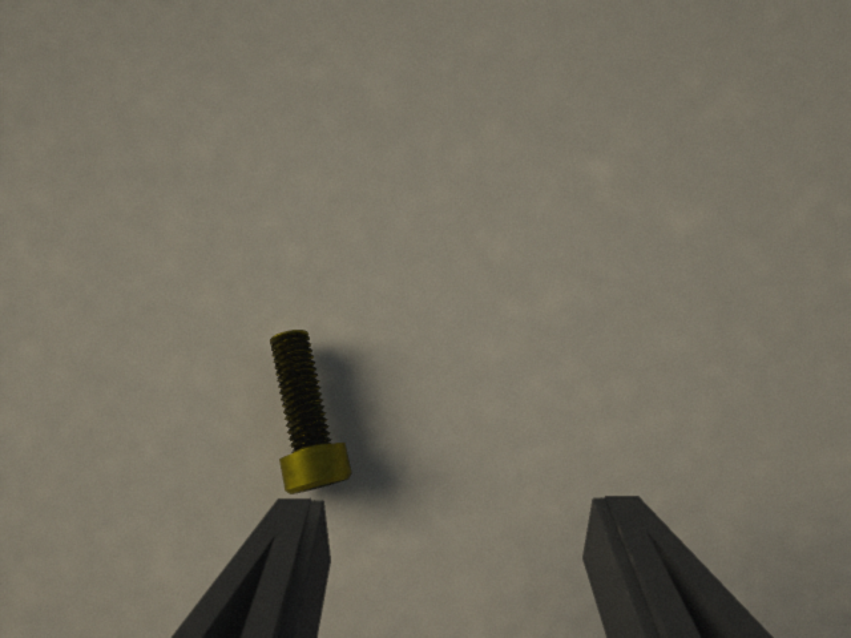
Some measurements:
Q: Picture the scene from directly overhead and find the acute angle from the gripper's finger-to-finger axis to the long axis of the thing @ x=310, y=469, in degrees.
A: 75
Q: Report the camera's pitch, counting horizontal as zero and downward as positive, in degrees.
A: 72
